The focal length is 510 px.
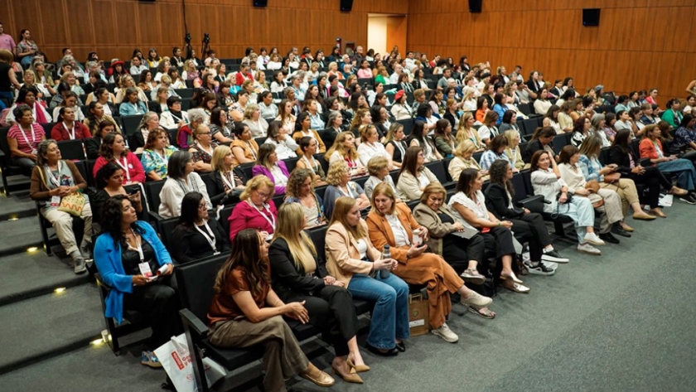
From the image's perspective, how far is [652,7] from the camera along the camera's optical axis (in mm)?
12156

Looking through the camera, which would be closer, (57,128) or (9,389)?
(9,389)

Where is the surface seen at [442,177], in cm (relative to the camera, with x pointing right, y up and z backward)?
(104, 20, -562)

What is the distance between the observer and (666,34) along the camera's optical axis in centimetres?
1205

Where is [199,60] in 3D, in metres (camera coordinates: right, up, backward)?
(-3.42, 3.12, -11.75)

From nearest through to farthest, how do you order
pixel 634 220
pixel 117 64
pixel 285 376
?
pixel 285 376
pixel 634 220
pixel 117 64

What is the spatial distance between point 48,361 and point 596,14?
45.9ft

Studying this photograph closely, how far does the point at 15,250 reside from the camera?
4309 millimetres

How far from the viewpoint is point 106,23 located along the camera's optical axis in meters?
11.6

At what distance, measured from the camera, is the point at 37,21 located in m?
10.7

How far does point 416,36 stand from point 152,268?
15.9m

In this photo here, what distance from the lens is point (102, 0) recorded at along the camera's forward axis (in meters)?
11.5

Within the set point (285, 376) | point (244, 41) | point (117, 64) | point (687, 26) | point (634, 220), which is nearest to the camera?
point (285, 376)

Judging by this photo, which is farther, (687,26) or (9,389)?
(687,26)

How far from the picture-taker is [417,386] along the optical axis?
3043mm

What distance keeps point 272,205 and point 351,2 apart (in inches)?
520

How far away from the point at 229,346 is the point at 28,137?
3.81 meters

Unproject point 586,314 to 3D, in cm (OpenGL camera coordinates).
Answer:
(182, -91, -391)

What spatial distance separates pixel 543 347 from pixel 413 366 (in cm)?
94

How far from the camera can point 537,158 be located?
5.32 m

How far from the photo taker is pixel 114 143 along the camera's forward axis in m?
4.49

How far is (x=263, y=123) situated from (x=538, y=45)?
34.6ft

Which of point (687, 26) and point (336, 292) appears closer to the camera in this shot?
point (336, 292)
